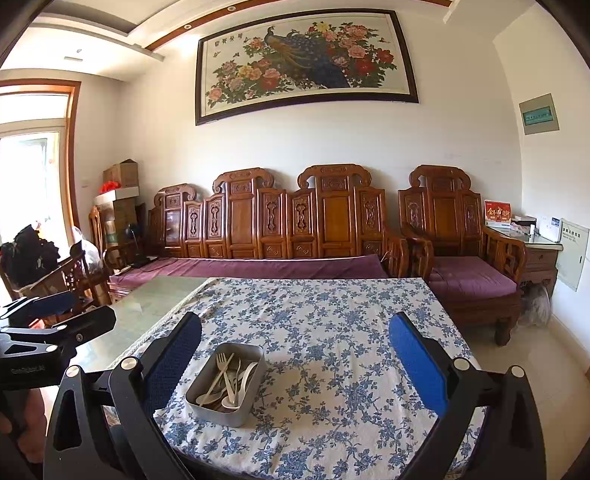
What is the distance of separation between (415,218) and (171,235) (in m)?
2.037

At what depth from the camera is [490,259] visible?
3.877 ft

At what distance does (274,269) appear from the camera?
145.3 centimetres

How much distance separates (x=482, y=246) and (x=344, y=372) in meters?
1.529

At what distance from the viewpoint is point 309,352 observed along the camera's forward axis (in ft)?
1.806

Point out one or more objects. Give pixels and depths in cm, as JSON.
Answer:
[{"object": "rectangular metal tin", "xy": [206, 404], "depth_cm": 36.2}, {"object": "cream fork", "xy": [222, 361], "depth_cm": 48.8}]

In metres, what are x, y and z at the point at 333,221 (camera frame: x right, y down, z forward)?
(0.270, -0.130, 1.596)

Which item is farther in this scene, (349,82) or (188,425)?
(349,82)

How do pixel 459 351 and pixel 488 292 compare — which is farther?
pixel 488 292

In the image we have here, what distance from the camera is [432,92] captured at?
1.294 m

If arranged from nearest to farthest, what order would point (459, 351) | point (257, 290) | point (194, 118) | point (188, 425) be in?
point (188, 425) < point (459, 351) < point (257, 290) < point (194, 118)

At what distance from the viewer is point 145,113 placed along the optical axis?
1.798 metres

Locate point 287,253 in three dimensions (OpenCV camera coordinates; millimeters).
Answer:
(-55, 99, 1669)

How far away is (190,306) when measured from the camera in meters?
0.814

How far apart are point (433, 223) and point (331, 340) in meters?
1.281

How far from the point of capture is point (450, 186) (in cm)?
139.2

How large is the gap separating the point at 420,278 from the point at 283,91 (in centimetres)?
158.8

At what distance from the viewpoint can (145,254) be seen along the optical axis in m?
1.895
